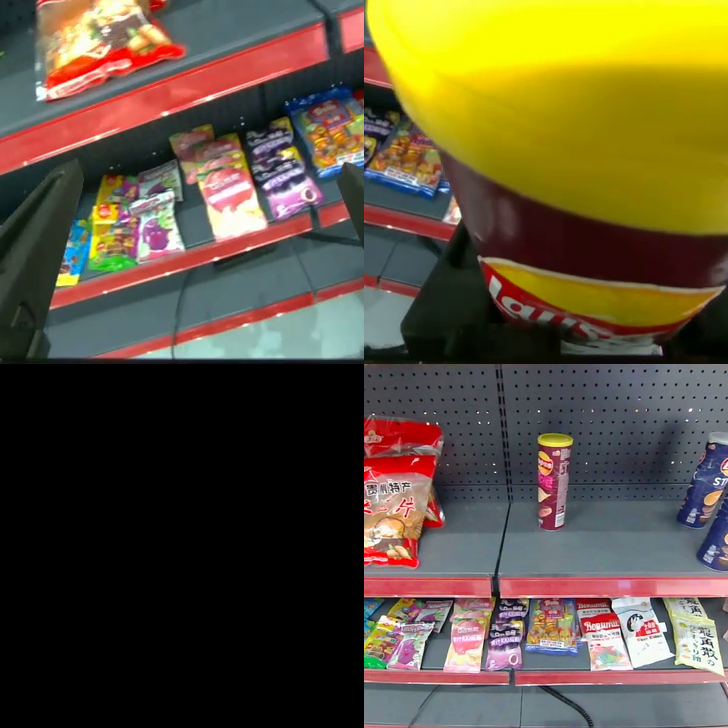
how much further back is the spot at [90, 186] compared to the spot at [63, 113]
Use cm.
about 47.8 cm

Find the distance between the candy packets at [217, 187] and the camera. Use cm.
about 72.7 cm

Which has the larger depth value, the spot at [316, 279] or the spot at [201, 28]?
the spot at [316, 279]

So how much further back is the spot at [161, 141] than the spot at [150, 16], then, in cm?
about 43.5 cm

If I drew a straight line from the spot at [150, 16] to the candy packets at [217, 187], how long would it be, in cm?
about 40.0 cm

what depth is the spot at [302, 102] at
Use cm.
about 79.8 cm

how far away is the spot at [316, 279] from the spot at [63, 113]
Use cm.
about 86.6 cm

